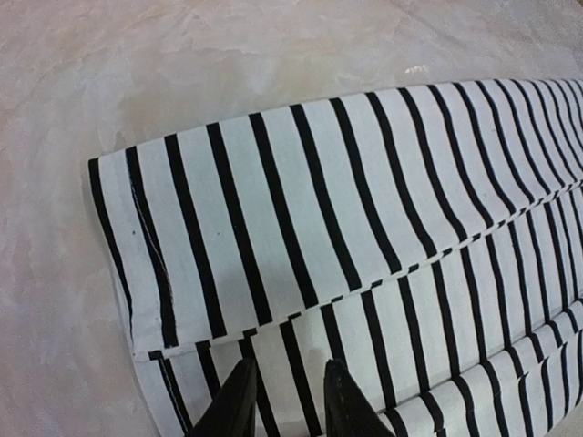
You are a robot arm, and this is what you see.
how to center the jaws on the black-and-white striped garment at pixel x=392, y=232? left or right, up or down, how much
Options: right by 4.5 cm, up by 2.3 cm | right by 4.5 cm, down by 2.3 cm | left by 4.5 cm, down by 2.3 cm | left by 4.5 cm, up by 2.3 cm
right by 4.5 cm, up by 2.3 cm
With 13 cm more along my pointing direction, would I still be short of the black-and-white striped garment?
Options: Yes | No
No
